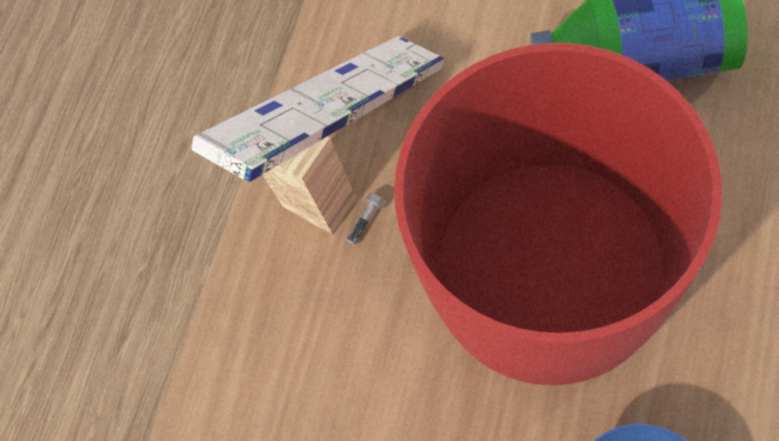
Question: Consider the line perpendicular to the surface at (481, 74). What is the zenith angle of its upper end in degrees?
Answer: 89 degrees.

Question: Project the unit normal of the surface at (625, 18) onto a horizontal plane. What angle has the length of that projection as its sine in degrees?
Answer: 4 degrees.

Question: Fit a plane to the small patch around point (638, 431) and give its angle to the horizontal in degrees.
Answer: 62 degrees.

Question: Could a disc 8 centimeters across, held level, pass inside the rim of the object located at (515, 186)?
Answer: Yes.

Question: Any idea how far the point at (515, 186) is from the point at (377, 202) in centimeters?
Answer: 10 centimeters.

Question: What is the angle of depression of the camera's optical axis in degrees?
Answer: 68 degrees.

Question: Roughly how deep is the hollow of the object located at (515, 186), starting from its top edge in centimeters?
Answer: 14 centimeters.

